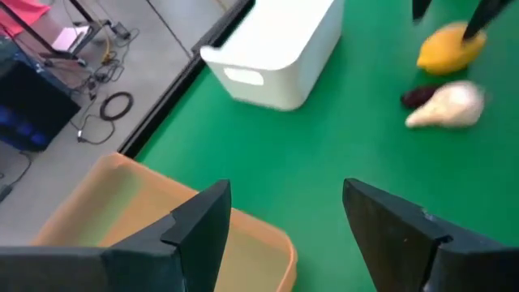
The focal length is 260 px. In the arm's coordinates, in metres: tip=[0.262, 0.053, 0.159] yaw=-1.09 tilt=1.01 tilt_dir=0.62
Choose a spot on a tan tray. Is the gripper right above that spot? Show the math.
Tan tray: at (122, 212)
Going straight down, the gripper lands at: (314, 275)
Gap right in the picture ~ -0.231 m
Gap up in the picture ~ 0.084 m
Picture right, in the arm's axes = (cos(yaw), sin(yaw)) = (cos(-1.09), sin(-1.09)) = (0.462, -0.887)
Picture up, in the arm's axes = (-sin(yaw), cos(yaw)) = (0.887, 0.462)
Move = gap right * picture right + gap up * picture up = -0.231 * (0.462, -0.887) + 0.084 * (0.887, 0.462) = (-0.032, 0.244) m
New position = tip + move = (0.262, 0.053) + (-0.032, 0.244) = (0.230, 0.297) m
Length of the move = sqrt((-0.032)**2 + 0.244**2) = 0.246 m
Lined up (within 0.02 m)? 0.246 >= 0.02, so no
